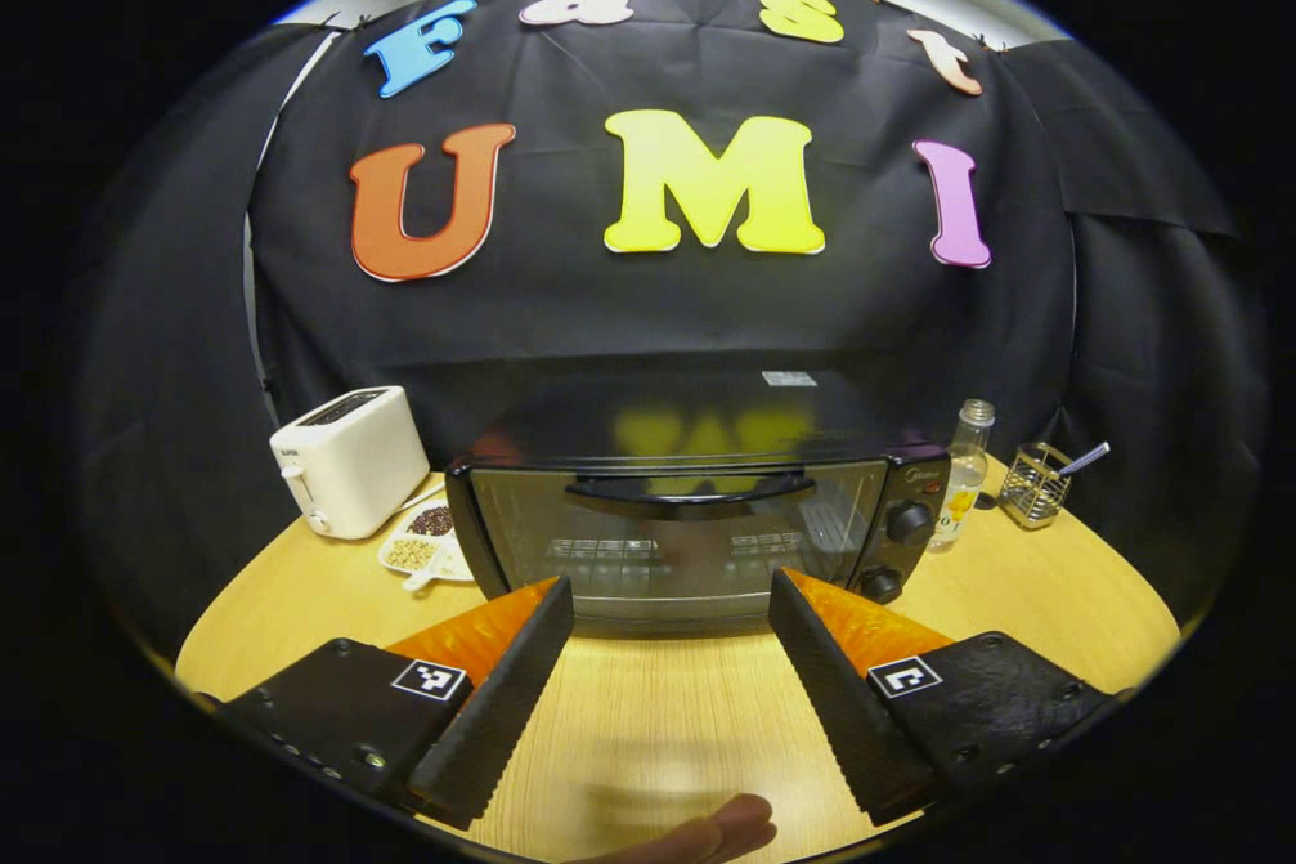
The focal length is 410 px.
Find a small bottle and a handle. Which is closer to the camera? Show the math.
Small bottle: pixel (968, 450), depth ≈ 31.4 cm
Handle: pixel (613, 495), depth ≈ 20.4 cm
Depths: 20.4 < 31.4
Closer: handle
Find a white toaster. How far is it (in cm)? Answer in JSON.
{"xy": [350, 456], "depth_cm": 34.8}
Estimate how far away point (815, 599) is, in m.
0.116
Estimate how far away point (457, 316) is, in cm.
52.4
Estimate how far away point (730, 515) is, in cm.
20.2
